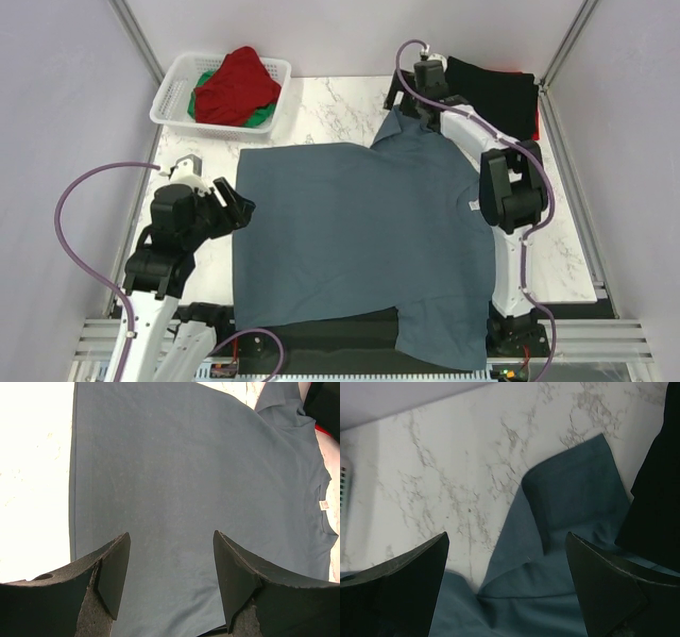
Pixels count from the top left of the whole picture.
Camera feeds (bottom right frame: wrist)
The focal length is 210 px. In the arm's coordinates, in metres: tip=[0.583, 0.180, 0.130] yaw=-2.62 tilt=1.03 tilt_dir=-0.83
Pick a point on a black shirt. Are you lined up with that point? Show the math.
Black shirt: pixel (658, 488)
Where the gripper would land, going straight down: (538, 537)
Gap right in the picture ≈ 0.116 m
Gap up in the picture ≈ 0.041 m
Picture right, in the arm's axes = (cos(yaw), sin(yaw)) = (cos(-2.62), sin(-2.62)) = (-0.867, -0.498)
Picture up, in the arm's axes = (-sin(yaw), cos(yaw)) = (0.498, -0.867)
Move = gap right · picture right + gap up · picture up = 0.116 · (-0.867, -0.498) + 0.041 · (0.498, -0.867) = (-0.080, -0.093) m
New position = tip + move = (0.583, 0.180) + (-0.080, -0.093) = (0.503, 0.087) m
Length of the move = √((-0.080)² + (-0.093)²) = 0.123 m
Lined up (within 0.02 m)? 0.123 ≥ 0.02, so no
